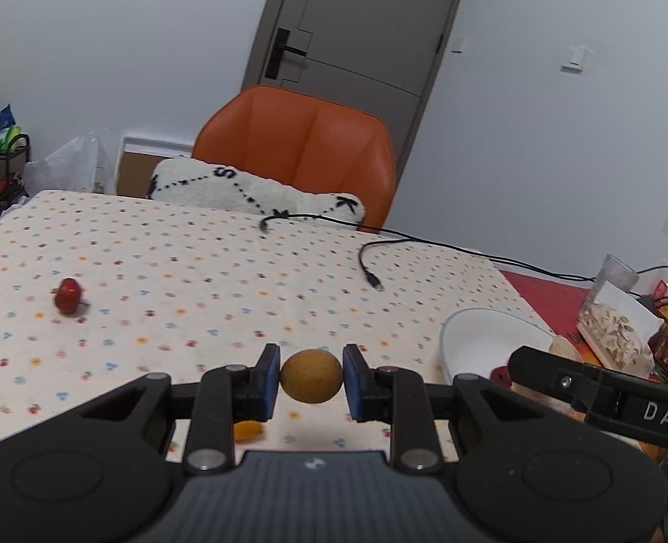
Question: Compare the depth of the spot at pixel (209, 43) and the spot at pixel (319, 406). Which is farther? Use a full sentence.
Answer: Of the two, the spot at pixel (209, 43) and the spot at pixel (319, 406), the farther is the spot at pixel (209, 43).

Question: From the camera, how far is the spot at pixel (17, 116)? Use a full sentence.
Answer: The distance from the camera to the spot at pixel (17, 116) is 42.8 inches.

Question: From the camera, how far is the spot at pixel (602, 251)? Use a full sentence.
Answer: In camera coordinates, the spot at pixel (602, 251) has a depth of 31.1 inches.

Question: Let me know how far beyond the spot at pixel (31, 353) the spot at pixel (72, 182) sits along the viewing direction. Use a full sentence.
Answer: Relative to the camera, the spot at pixel (72, 182) is deeper than the spot at pixel (31, 353) by 37.8 inches.

